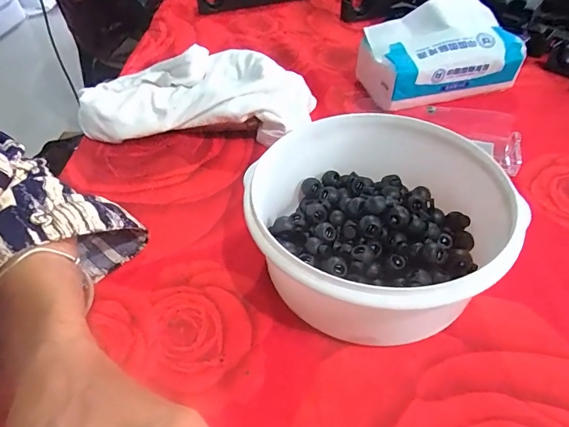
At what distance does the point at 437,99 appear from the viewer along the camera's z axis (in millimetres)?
440

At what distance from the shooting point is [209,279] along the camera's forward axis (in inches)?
11.68

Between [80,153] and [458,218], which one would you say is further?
[80,153]

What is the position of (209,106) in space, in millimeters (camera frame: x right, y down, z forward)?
(-72, -103, 394)

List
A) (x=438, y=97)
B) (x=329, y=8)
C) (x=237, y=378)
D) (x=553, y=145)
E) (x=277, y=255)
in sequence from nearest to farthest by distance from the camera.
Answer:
(x=277, y=255) → (x=237, y=378) → (x=553, y=145) → (x=438, y=97) → (x=329, y=8)

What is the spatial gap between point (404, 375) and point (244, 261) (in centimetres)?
13.5

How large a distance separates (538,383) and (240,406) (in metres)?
0.173

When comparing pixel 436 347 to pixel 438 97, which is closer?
pixel 436 347

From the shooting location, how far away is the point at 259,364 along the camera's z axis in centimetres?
25.4

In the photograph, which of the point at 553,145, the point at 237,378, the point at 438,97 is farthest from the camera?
the point at 438,97

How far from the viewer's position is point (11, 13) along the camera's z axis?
1.711m

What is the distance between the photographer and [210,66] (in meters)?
0.426

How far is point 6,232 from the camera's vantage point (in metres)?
0.246

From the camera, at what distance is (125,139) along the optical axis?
1.308 ft

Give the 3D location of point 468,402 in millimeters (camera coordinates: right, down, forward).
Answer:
(104, 107, 231)

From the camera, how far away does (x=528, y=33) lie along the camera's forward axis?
520mm

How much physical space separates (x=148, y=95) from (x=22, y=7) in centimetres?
190.1

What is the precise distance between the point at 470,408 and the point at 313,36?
0.528 meters

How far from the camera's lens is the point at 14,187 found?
0.266m

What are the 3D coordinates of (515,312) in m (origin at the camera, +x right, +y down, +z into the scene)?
(0.152, 0.065, 0.268)

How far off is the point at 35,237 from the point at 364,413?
0.220 metres

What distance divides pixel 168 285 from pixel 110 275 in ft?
0.140

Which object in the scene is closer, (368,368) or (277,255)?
(277,255)
